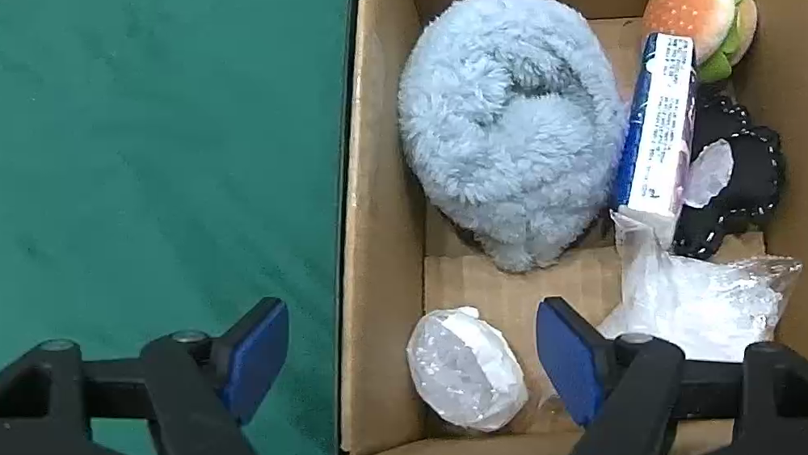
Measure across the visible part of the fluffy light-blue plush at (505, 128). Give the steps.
Physical size: about 7.7 cm
Edges: (433, 203), (594, 37)
Size in pixels = sqrt((594 - 433)^2 + (203 - 37)^2) = 231 px
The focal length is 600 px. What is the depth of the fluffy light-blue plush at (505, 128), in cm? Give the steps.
Distance from the camera = focal length * physical size / size in pixels = 600 * 7.7 / 231 = 20.0 cm
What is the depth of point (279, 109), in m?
0.306
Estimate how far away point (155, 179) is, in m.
0.306
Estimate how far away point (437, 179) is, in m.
0.190
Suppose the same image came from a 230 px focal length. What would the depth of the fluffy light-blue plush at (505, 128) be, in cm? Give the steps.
Distance from the camera = focal length * physical size / size in pixels = 230 * 7.7 / 231 = 7.7 cm
